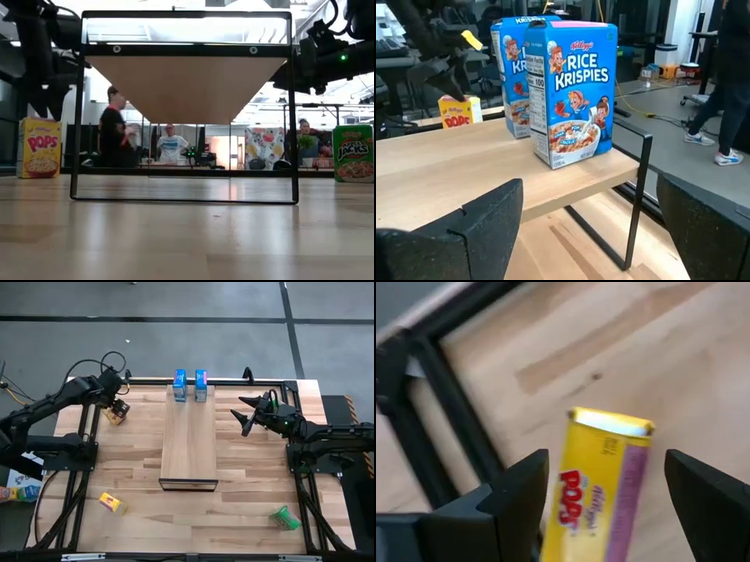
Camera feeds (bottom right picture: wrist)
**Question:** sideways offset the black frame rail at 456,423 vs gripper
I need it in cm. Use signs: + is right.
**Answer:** -13

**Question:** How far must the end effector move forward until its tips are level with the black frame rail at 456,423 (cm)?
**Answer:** 13

